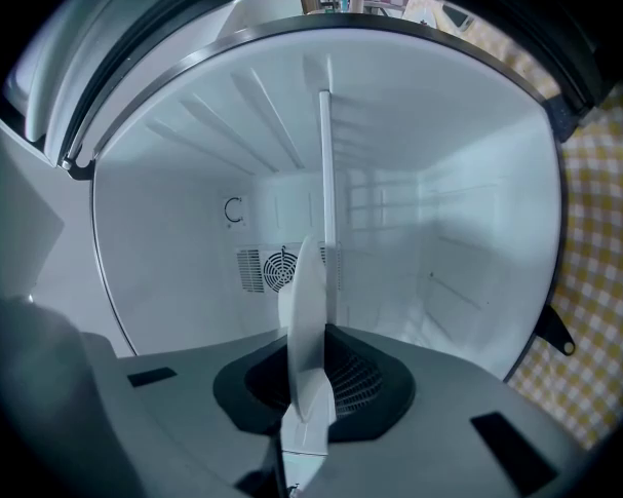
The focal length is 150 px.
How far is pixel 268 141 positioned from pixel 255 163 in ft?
0.20

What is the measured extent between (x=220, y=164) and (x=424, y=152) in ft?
0.84

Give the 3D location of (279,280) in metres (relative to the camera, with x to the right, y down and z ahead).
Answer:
(-0.058, 0.058, 0.279)

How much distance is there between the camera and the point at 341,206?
0.801 ft

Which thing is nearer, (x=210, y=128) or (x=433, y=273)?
(x=210, y=128)

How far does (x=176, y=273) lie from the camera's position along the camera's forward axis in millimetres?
187

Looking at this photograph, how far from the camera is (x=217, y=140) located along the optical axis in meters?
0.12

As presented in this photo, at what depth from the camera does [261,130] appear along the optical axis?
0.376 feet

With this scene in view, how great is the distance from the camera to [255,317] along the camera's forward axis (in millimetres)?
310

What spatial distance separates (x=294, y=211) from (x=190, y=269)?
196 mm

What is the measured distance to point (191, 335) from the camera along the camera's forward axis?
19.8 cm

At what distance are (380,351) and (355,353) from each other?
0.039 ft

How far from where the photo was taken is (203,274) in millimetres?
241

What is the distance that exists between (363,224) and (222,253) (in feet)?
0.88

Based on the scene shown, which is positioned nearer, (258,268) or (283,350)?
(283,350)

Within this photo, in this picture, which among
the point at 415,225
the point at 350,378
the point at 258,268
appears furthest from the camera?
the point at 258,268

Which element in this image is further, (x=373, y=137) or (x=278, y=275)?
(x=278, y=275)

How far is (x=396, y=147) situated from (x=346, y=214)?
0.405 ft

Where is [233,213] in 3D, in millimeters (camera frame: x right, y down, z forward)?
(-145, -67, 270)

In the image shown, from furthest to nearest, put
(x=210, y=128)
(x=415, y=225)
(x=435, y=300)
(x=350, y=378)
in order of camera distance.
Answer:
1. (x=415, y=225)
2. (x=435, y=300)
3. (x=210, y=128)
4. (x=350, y=378)

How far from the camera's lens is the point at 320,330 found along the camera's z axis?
0.10 metres

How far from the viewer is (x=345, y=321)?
11.22 inches

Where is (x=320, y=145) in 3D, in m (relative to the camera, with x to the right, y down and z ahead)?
(0.010, -0.113, 0.151)
